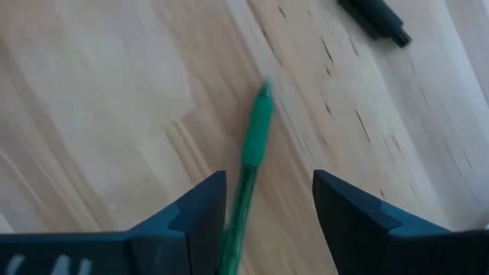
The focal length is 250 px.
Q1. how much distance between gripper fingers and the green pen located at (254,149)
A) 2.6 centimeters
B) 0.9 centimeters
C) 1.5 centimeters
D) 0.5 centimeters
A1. A

